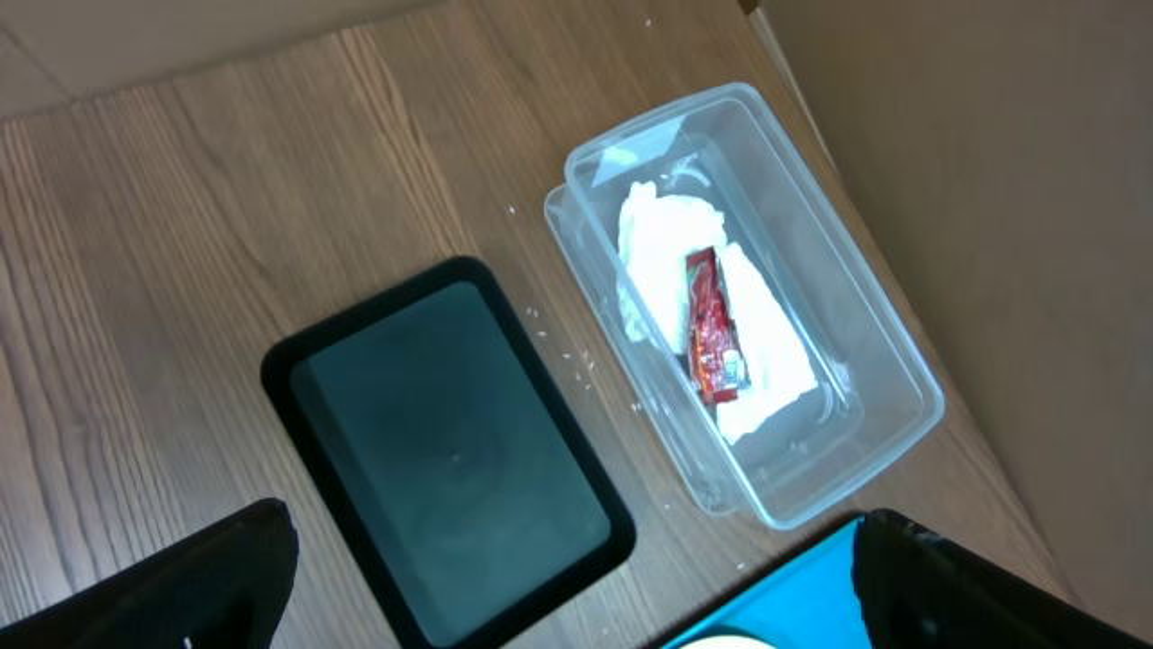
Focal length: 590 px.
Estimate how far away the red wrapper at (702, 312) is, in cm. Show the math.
Actual span ≈ 12.8 cm
Endpoints: (688, 257), (726, 400)
Apparent span = √((726 − 688)² + (400 − 257)²) = 148 px
Distance from the camera = focal length × actual span / apparent span = 590 × 12.8 / 148 = 51.0 cm
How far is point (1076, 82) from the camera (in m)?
0.389
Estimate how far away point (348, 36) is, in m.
0.522
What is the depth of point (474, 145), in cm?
52.7
